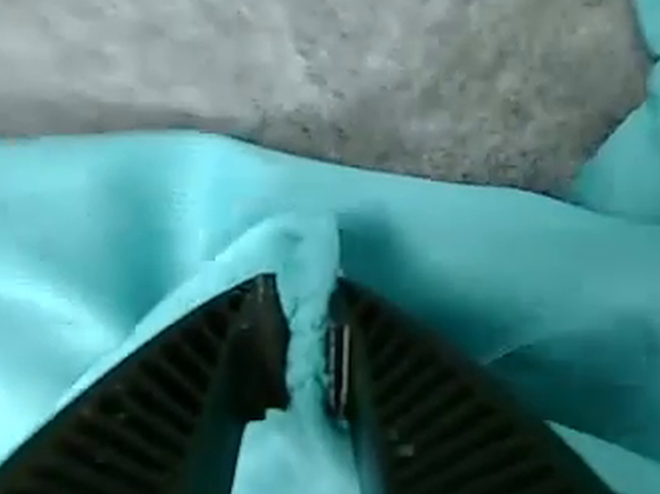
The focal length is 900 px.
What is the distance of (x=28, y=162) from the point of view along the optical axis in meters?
0.148

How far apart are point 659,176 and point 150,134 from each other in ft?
0.288

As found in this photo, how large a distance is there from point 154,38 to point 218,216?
3.3 cm

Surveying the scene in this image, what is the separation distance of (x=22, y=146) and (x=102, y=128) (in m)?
0.016

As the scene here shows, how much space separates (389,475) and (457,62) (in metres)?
0.087

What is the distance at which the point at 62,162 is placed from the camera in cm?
14.9

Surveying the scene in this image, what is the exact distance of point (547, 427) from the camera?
0.099 m

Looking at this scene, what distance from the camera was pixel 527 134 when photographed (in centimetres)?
16.6

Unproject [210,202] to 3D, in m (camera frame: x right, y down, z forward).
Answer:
(-0.020, -0.008, 0.152)

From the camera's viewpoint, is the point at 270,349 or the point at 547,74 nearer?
the point at 270,349

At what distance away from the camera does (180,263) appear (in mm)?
155

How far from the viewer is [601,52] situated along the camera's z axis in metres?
0.157

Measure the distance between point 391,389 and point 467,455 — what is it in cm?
1.5

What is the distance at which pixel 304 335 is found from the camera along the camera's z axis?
13.2 centimetres

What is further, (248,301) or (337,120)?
(337,120)

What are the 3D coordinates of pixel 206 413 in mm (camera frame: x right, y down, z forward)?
(-14, 18, 103)

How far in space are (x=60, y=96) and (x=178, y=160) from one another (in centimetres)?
2.6

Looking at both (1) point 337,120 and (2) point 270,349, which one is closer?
(2) point 270,349

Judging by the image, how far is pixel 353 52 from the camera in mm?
157

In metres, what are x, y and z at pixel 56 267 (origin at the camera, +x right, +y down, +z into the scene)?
(-0.044, 0.003, 0.149)

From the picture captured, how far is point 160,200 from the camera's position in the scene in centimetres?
15.2
